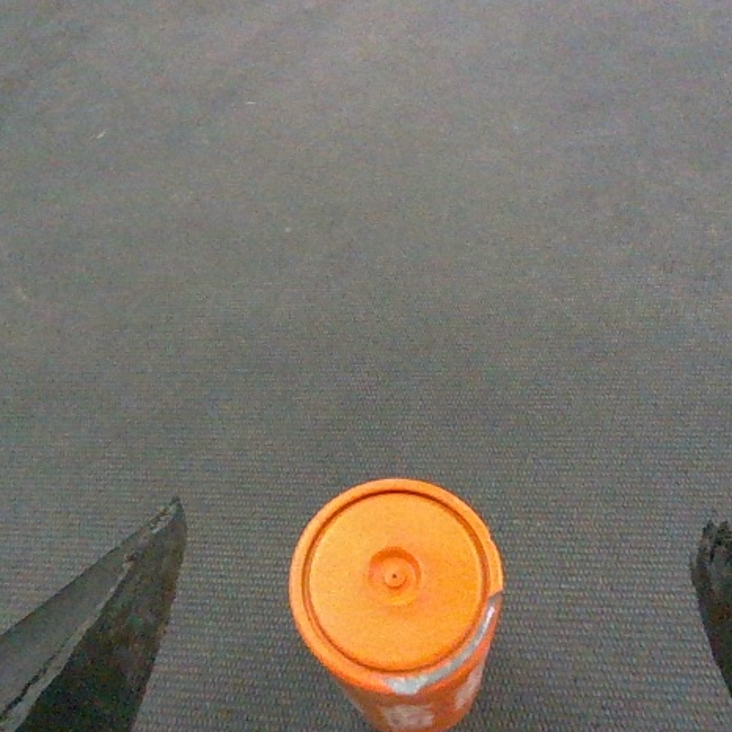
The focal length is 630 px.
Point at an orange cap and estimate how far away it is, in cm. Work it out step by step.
Position in the image: (396, 607)
Endpoints: (326, 668), (489, 533)
Apparent span = √((489 - 326)² + (668 - 533)²) = 212 px
Actual span ≈ 4.4 cm
Distance from the camera = focal length × actual span / apparent span = 630 × 4.4 / 212 = 13.1 cm
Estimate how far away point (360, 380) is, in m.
0.27
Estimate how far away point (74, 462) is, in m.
0.26
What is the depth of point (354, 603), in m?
0.13
